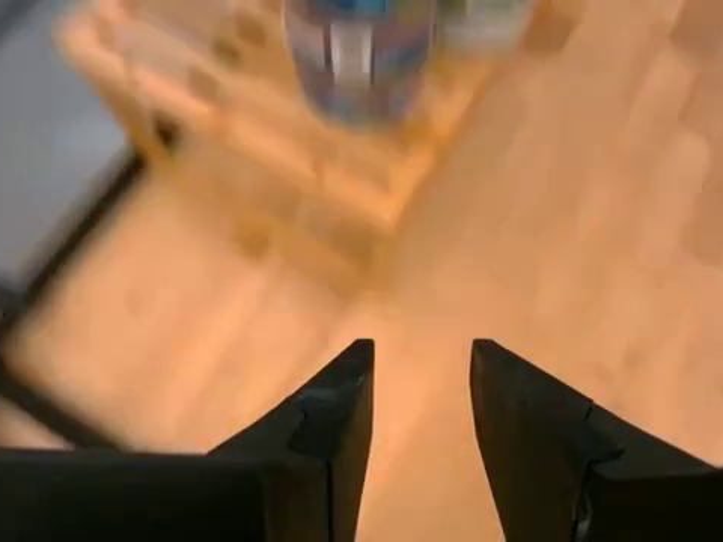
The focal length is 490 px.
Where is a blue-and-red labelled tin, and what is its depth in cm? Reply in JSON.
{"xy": [359, 42], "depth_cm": 22.9}
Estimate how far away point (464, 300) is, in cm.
44.4
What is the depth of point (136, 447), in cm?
39.2
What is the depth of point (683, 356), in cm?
43.8
